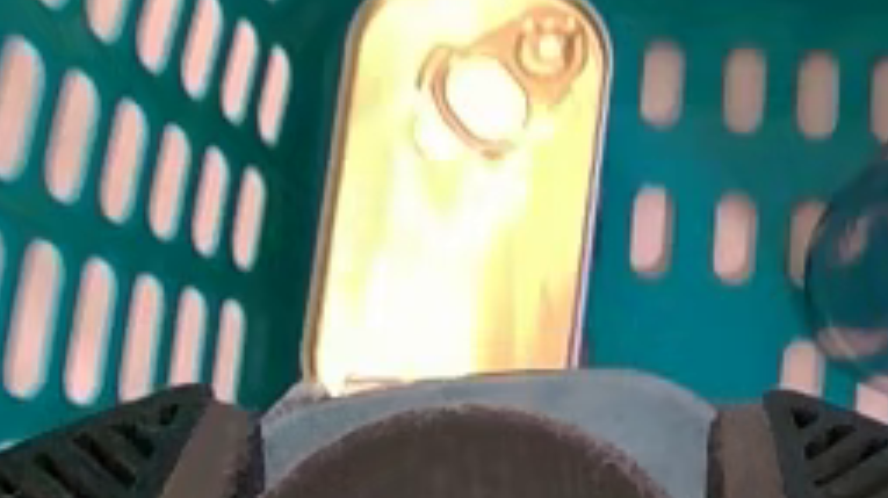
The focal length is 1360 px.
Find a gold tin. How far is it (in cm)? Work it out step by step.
Location: (478, 81)
Edge pixels: (331, 172), (594, 203)
Size in pixels = √((594 - 331)² + (203 - 172)²) = 265 px
Actual size ≈ 5.5 cm
Distance = focal length · actual size / size in pixels = 1360 · 5.5 / 265 = 28.2 cm
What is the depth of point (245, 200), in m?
0.305
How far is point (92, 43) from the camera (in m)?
0.239
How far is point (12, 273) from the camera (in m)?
0.219
